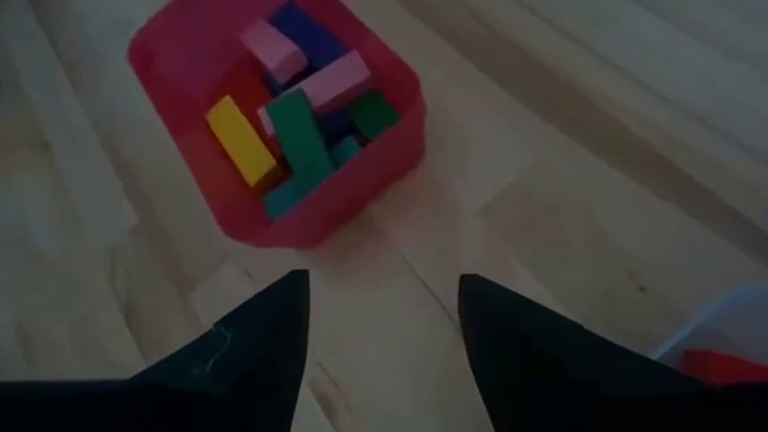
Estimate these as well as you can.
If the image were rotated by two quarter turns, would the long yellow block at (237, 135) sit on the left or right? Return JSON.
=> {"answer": "right"}
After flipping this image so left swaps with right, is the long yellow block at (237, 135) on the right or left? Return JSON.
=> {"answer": "right"}
